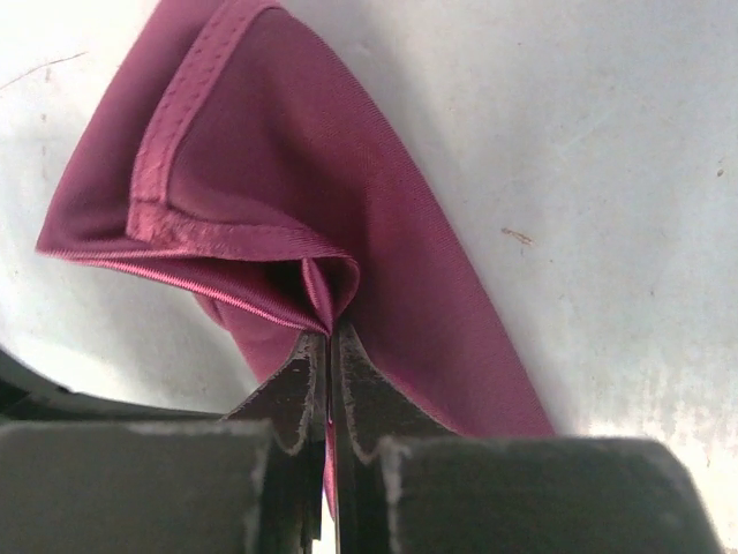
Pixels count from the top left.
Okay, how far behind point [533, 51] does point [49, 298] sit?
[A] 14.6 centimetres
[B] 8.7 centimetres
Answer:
A
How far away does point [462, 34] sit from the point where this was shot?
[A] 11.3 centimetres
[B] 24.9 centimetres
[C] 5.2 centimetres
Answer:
A
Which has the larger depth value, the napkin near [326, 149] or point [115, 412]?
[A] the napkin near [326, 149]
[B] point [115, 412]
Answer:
B
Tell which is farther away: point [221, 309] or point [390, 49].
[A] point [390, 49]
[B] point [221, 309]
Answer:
B
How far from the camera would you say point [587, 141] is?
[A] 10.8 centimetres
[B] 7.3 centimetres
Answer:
A
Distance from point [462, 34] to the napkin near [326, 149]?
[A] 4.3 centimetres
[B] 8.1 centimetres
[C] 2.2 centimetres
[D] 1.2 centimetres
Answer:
A
